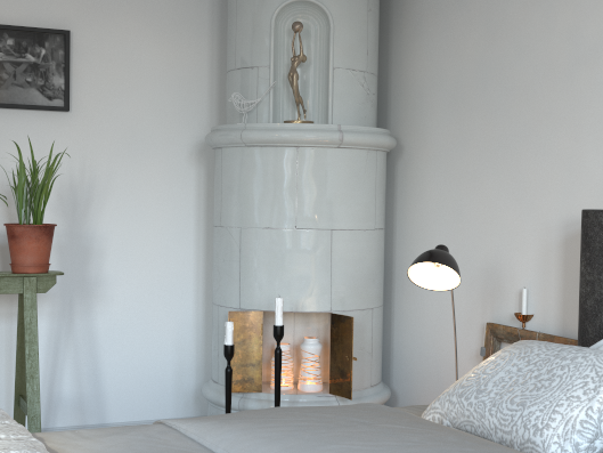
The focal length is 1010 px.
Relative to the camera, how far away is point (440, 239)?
3.97m

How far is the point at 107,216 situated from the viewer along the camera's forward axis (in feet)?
14.1

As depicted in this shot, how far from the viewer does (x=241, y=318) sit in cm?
386

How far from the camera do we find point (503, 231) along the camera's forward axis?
3.60 meters

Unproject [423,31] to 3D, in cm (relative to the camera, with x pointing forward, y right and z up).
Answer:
(410, 49, 79)

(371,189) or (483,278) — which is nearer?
(483,278)

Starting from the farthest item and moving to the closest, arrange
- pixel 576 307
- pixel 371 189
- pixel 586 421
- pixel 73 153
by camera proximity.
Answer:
pixel 73 153 → pixel 371 189 → pixel 576 307 → pixel 586 421

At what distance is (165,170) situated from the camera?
438cm

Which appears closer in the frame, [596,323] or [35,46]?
[596,323]

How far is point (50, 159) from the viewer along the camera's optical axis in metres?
3.78

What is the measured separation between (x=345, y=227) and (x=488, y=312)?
0.63m

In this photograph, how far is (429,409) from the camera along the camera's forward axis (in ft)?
7.73

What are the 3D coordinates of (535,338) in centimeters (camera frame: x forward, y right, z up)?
(337, 78, -37)

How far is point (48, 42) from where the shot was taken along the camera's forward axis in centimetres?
414

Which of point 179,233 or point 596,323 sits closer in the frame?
point 596,323

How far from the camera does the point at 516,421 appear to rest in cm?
207

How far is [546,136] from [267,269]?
1.16 m

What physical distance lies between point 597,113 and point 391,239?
4.44ft

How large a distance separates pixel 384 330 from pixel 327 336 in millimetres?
391

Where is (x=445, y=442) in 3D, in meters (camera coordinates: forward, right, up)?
(1.87, 0.27, -0.40)

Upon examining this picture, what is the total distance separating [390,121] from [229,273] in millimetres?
993

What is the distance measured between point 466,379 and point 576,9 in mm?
1493

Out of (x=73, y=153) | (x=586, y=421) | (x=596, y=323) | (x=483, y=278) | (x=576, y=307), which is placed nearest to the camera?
(x=586, y=421)
